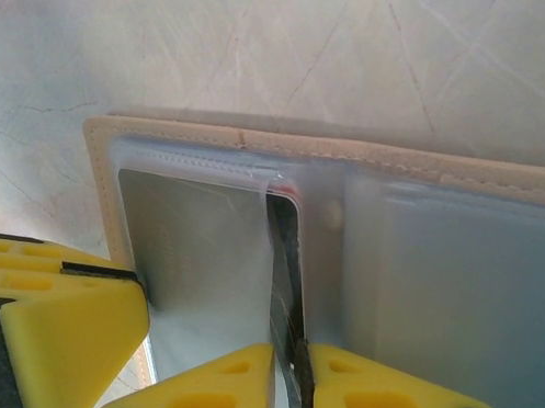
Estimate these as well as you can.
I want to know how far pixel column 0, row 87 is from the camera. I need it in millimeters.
around 155mm

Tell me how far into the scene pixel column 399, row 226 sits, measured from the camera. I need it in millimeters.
around 79mm

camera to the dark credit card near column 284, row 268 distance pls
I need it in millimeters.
around 93mm

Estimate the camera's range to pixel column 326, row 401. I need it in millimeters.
around 65mm

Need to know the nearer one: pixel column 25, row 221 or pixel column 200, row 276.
pixel column 200, row 276

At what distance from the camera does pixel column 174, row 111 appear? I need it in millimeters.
around 107mm

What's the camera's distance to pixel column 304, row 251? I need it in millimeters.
around 89mm

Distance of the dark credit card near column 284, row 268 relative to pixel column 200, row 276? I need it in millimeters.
around 28mm

